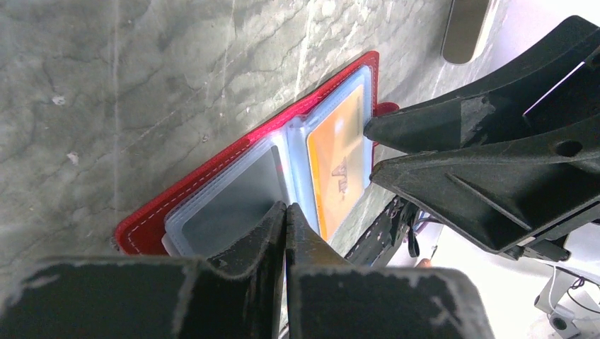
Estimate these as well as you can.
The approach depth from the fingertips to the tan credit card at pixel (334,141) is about 4 cm.
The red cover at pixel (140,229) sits 7 cm from the gripper's fingertips.
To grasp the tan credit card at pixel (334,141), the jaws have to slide right.
